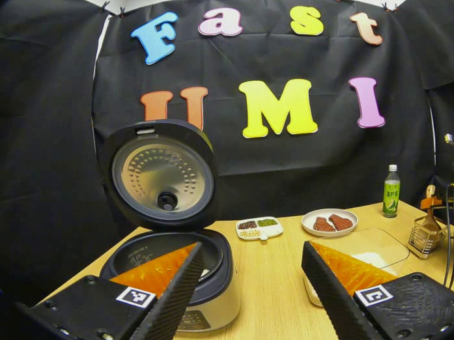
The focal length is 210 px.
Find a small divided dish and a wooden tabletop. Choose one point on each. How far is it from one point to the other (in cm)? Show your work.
Small divided dish: pixel (259, 227), depth ≈ 68.7 cm
Wooden tabletop: pixel (273, 311), depth ≈ 28.5 cm
Offset across the image ≈ 5.1 cm
Depth offset = 68.7 - 28.5 = 40.2 cm
Straight-line distance = sqrt(offset across the image^2 + depth offset^2) = sqrt(5.1^2 + 40.2^2) = 40.5 cm
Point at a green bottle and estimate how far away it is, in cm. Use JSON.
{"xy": [392, 191], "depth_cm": 61.9}
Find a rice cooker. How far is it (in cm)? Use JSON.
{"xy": [219, 299], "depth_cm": 20.8}
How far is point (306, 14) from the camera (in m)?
0.862
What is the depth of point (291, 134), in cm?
93.1
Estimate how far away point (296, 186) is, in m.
0.931
